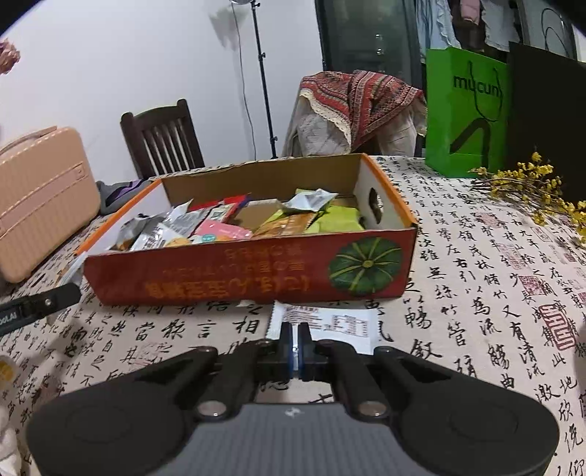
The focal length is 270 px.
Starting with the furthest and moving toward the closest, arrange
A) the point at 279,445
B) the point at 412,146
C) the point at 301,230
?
1. the point at 412,146
2. the point at 301,230
3. the point at 279,445

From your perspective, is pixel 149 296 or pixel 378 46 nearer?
pixel 149 296

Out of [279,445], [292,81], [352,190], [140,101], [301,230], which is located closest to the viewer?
[279,445]

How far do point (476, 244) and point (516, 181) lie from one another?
0.194 metres

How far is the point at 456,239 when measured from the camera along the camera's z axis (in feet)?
0.944

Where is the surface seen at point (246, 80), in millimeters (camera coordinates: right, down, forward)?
(-296, -1153, 1411)

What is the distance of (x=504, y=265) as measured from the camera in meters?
0.240

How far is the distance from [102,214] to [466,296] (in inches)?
27.01

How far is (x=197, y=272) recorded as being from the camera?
215 mm

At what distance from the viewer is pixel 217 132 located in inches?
54.92

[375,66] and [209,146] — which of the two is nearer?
[209,146]

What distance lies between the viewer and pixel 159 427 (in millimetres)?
45

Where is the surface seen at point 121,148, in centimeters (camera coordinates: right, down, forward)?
(-58.3, -39.0, 72.3)

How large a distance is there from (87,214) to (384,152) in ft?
3.754

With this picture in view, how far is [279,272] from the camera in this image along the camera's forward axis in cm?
21.1

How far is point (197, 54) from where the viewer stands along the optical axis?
1060 millimetres

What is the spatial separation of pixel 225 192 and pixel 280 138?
143.6 centimetres

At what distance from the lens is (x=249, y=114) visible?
1.562m

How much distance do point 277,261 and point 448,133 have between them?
44.1cm

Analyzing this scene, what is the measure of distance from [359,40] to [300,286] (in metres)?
1.987

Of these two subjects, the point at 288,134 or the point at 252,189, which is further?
the point at 288,134

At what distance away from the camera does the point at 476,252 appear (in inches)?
10.39

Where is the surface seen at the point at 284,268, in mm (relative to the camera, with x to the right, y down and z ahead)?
(-7, 3, 209)
